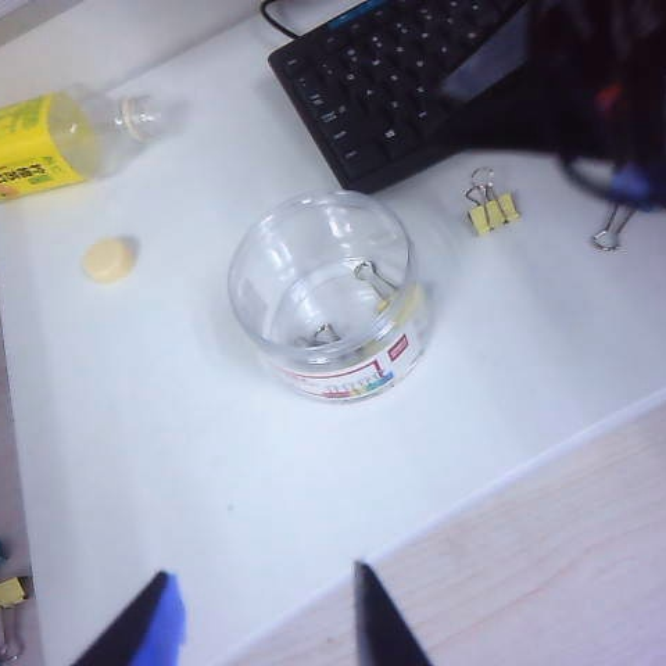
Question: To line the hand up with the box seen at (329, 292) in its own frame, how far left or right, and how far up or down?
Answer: 0.007 meters right, 0.087 meters down.

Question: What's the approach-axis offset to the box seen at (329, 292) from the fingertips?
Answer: 0.292 meters.

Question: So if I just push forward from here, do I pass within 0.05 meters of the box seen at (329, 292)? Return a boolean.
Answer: False

